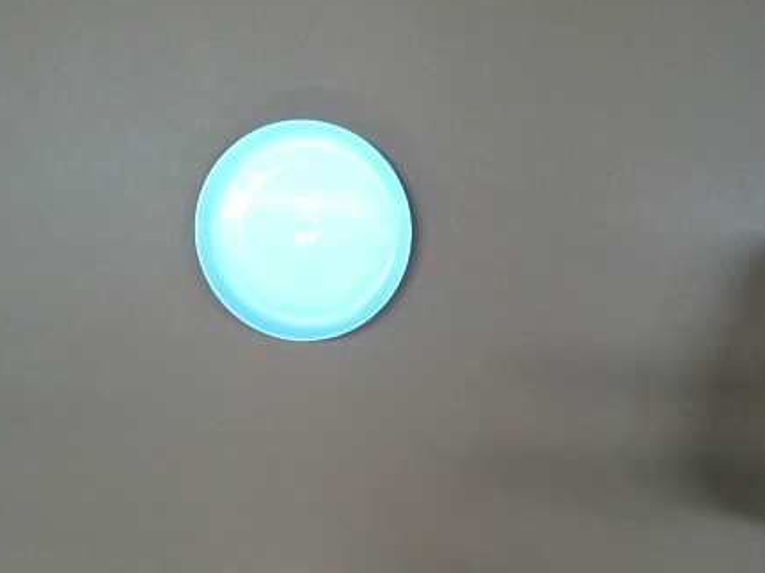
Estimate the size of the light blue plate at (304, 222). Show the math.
True span ≈ 18.4 cm
Edges: (303, 121), (303, 339)
Span in pixels = 339 − 121 = 218 px
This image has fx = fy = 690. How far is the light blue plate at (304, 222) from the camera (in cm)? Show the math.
Distance = focal length × true span ÷ span in pixels = 690 × 18.4 ÷ 218 = 58.2 cm
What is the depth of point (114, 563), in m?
0.649
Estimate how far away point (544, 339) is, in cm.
60.9
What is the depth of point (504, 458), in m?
0.626
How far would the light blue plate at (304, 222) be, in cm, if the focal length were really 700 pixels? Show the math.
Distance = focal length × true span ÷ span in pixels = 700 × 18.4 ÷ 218 = 59.1 cm
